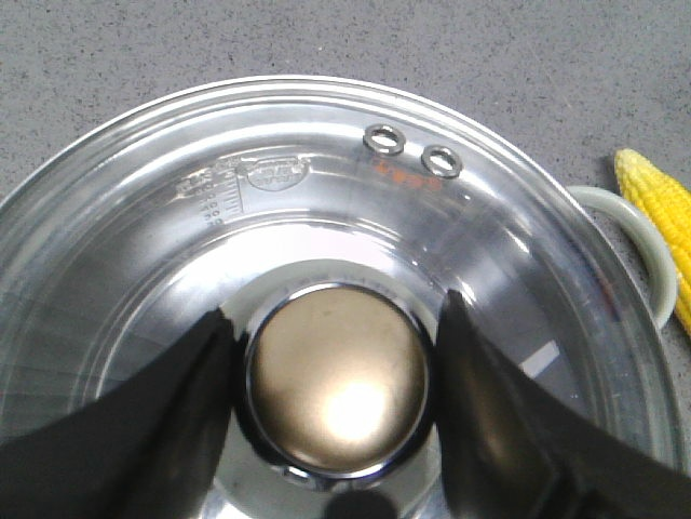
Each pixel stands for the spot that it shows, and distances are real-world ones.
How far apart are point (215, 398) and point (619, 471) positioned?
0.069 metres

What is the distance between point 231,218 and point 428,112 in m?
0.094

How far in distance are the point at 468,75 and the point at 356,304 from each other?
0.329 m

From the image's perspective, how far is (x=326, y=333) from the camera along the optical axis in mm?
113

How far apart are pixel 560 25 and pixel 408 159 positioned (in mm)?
300

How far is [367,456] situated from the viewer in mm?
105

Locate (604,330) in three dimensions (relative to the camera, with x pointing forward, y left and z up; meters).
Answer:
(0.196, -0.094, -0.035)

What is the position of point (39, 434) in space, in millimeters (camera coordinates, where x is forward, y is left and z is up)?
(70, 40, -26)

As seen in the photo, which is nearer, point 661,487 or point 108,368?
point 661,487

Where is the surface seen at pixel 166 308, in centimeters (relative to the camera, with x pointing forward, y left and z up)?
(22.6, 7.7, -3.1)

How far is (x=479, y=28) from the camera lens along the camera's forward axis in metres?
0.422

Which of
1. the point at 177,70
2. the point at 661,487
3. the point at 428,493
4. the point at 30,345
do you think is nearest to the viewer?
the point at 661,487

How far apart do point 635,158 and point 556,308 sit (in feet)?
0.651

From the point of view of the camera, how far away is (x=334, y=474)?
0.104 meters

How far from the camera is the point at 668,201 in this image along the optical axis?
332mm

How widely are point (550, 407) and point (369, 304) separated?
0.144ft

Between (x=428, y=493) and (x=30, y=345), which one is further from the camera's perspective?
(x=30, y=345)

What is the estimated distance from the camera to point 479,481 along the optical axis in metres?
0.092

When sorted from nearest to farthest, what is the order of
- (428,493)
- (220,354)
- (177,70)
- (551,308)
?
(220,354) < (428,493) < (551,308) < (177,70)

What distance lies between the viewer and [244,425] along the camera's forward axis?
11.0 centimetres

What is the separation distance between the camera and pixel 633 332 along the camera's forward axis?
189 mm

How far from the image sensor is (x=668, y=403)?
0.178 m

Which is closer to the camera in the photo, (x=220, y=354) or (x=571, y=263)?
(x=220, y=354)
